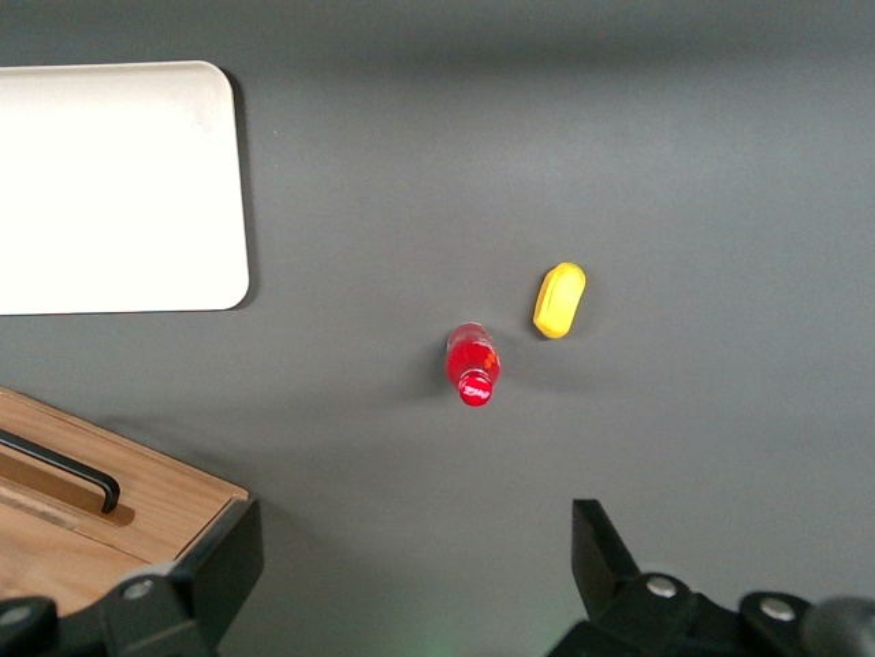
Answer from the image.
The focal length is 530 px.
whats the distance to the bottle from the gripper fingers ~13.5 inches
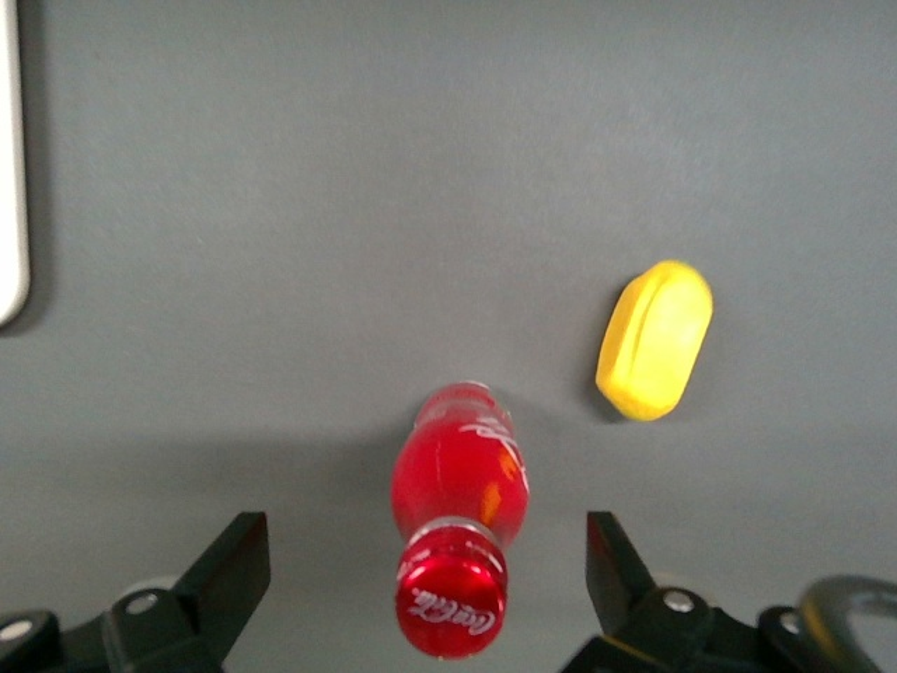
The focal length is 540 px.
whats the distance to the bottle from the gripper fingers ~1.0 inches
